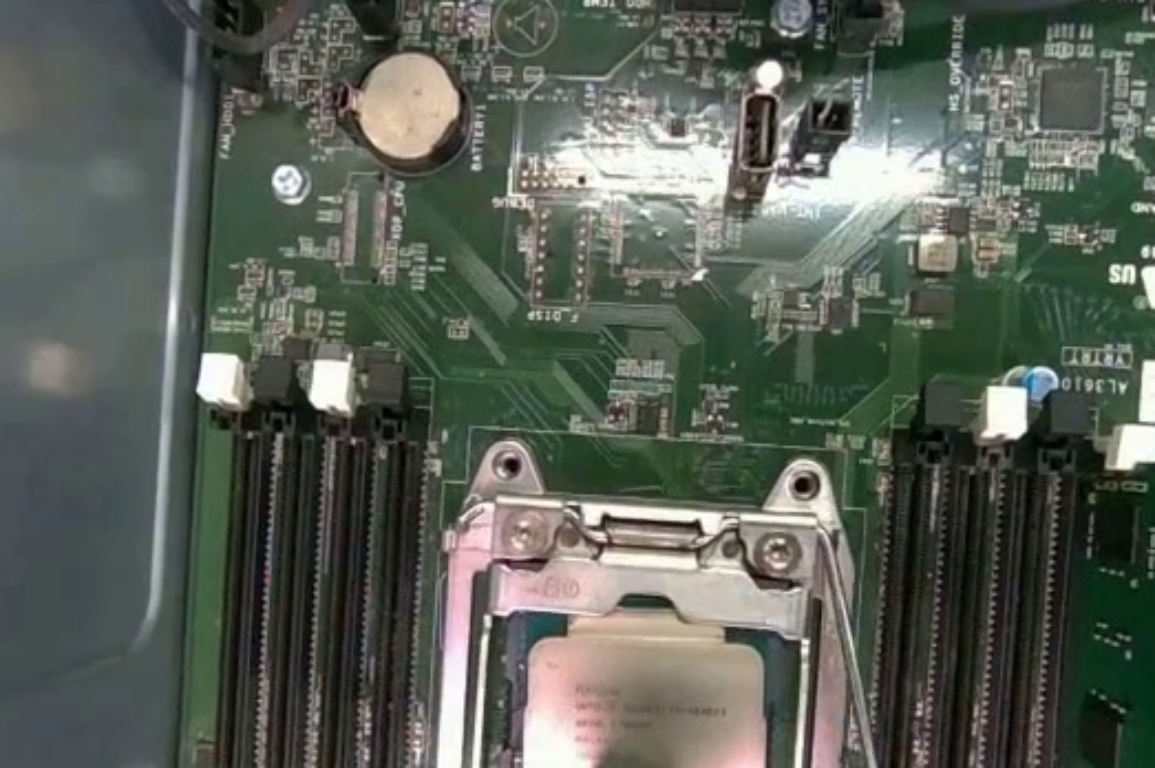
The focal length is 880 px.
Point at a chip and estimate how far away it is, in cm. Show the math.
Location: (1072, 89)
Edge pixels: (1039, 99), (1105, 99)
Size in the image = 1105 - 1039 = 66 px
True size: about 1.2 cm
Depth = focal length * true size / size in the image = 880 * 1.2 / 66 = 16.0 cm
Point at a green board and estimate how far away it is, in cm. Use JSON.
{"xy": [577, 294], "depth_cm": 16.7}
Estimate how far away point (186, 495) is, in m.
0.170
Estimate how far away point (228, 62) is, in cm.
16.5
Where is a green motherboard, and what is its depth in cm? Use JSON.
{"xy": [738, 226], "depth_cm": 16.4}
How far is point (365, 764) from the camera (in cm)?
16.8
